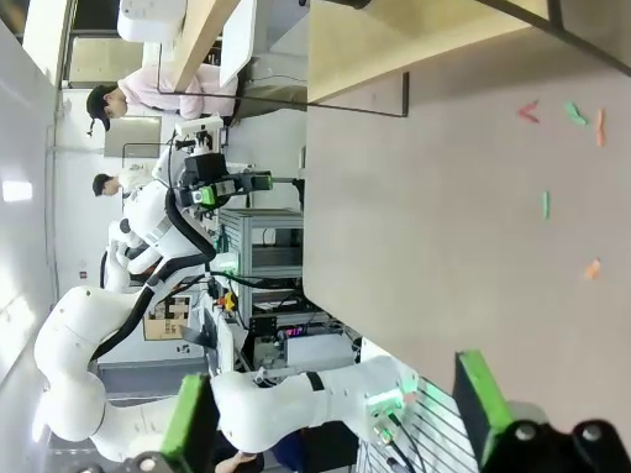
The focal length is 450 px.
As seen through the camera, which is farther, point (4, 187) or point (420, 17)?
point (4, 187)

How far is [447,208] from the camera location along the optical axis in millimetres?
567

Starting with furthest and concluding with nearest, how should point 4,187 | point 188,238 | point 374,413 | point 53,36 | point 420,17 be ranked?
point 53,36 > point 4,187 > point 374,413 > point 188,238 > point 420,17

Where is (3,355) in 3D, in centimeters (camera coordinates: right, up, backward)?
(-279.1, -105.6, -318.4)

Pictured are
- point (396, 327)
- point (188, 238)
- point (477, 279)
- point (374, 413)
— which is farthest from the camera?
point (374, 413)

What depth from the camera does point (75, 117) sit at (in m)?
4.866

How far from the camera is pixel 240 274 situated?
2235 millimetres

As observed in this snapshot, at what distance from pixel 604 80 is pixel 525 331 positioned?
0.274 meters

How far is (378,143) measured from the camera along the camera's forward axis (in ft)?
2.384

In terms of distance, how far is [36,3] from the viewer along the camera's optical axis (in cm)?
407.2

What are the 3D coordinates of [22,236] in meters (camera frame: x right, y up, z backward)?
(-3.029, 0.000, -3.915)

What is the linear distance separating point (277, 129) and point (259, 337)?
2.213 metres

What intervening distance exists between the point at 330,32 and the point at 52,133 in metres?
5.397

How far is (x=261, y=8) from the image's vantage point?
153.5cm

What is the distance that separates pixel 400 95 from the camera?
0.657 meters

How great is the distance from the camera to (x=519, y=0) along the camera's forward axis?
0.237 metres

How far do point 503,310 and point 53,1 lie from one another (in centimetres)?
577.3

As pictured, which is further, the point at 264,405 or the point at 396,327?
the point at 264,405

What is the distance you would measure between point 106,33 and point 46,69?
34.35 inches

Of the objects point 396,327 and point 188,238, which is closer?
point 396,327

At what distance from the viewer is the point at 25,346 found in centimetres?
383.0

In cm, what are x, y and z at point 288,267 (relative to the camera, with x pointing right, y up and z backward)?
(-15.0, -17.1, -245.2)

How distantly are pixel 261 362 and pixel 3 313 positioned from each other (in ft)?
8.641
